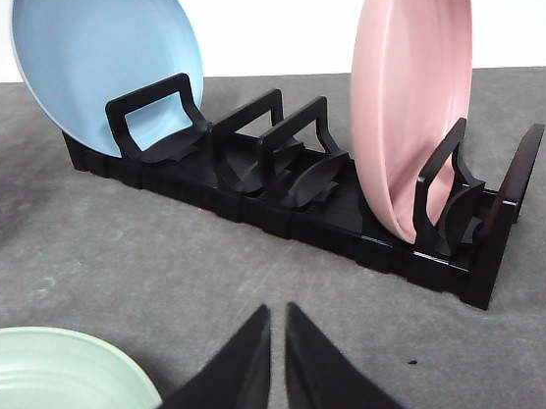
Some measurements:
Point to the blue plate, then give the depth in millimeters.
(102, 58), 436 mm

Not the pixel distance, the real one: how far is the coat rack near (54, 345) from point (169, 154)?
This photo doesn't show any coat rack.

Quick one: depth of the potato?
I don't see a potato.

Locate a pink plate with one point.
(410, 96)

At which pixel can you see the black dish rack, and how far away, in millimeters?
(347, 215), 358 mm

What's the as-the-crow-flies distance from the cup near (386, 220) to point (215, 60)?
I can't find the cup in this picture.

